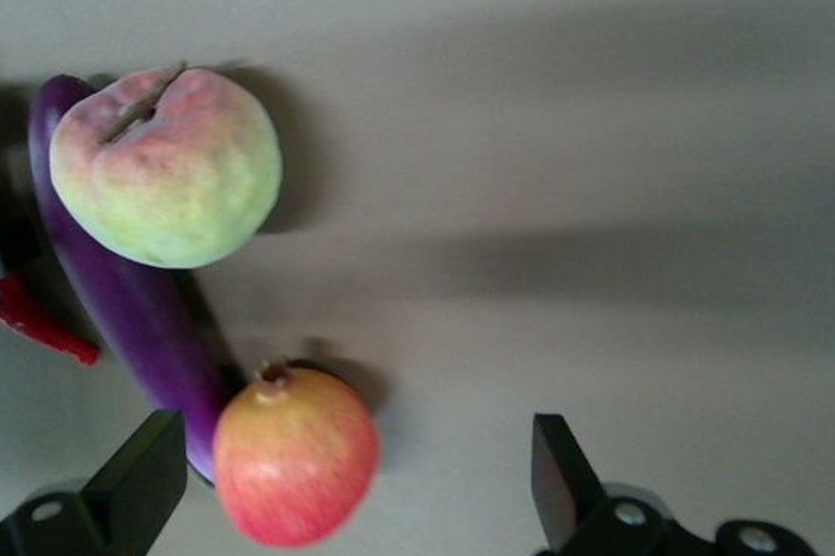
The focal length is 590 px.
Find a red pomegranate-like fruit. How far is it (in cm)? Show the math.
Location: (296, 442)
Edge pixels: (223, 411), (359, 502)
Apparent size = sqrt((359 - 223)^2 + (502 - 411)^2) = 164 px
Actual size: about 7.3 cm
Distance from the camera = focal length * actual size / apparent size = 590 * 7.3 / 164 = 26.3 cm
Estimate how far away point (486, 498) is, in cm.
31.7
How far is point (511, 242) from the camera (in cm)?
25.4
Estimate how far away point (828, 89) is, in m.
0.206
